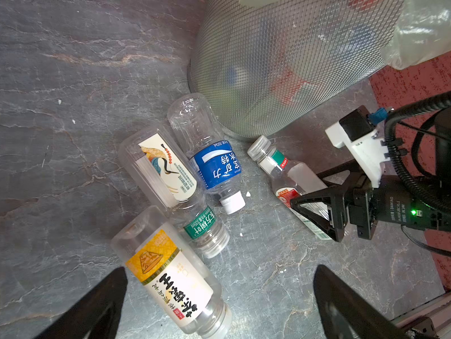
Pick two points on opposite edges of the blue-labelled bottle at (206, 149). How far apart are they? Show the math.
Real span ~ 16.0 cm
Opposite edges: (180, 98), (238, 209)
Span in the image = sqrt((238 - 180)**2 + (209 - 98)**2) = 125 px
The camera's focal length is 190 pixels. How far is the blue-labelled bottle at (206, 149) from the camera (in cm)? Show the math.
Depth = focal length * real span / span in the image = 190 * 16.0 / 125 = 24.3 cm
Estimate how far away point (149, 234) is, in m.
0.190
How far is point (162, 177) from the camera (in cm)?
20.9
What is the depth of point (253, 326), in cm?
26.3
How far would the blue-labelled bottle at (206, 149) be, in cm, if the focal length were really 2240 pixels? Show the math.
Depth = focal length * real span / span in the image = 2240 * 16.0 / 125 = 286.7 cm
